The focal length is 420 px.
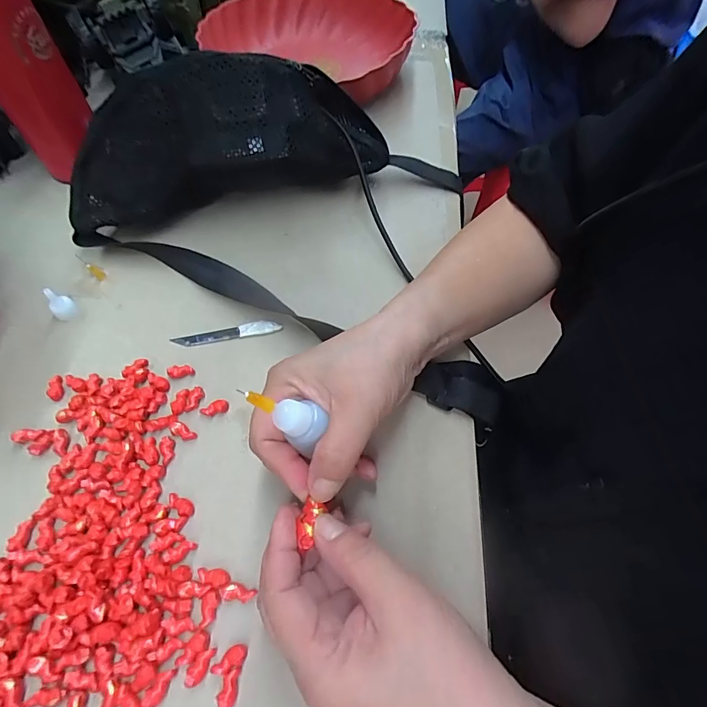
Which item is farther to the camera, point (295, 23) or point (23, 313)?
point (295, 23)

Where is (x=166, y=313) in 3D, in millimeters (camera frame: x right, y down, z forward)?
(-148, -32, 331)

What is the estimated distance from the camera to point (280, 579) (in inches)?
7.36

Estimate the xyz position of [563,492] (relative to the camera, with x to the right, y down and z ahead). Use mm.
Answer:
(108, 72, 215)

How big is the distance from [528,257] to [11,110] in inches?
17.88

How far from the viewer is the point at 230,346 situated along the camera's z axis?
1.039 feet

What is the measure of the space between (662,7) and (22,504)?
1.002 m

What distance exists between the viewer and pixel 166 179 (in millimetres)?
333

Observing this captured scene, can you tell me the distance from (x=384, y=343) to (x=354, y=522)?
0.347ft

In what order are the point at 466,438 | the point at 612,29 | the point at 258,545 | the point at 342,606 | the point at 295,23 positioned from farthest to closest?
1. the point at 612,29
2. the point at 295,23
3. the point at 466,438
4. the point at 258,545
5. the point at 342,606

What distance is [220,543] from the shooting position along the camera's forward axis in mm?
246

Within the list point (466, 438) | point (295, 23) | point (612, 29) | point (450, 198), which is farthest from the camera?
point (612, 29)

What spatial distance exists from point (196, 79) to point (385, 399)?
27.5 cm

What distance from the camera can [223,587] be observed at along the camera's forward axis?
0.227m

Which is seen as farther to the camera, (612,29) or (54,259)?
(612,29)

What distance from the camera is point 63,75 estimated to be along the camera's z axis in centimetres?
36.0

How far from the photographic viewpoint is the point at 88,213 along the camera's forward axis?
0.336 m

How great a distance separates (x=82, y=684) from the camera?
0.207 metres

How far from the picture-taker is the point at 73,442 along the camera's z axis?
0.910ft

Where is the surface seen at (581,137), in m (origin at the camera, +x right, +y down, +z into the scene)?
(0.151, -0.142, 0.277)

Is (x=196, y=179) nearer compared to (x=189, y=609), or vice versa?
(x=189, y=609)

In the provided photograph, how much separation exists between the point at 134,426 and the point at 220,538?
0.307ft

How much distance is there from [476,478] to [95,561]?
22.7 centimetres
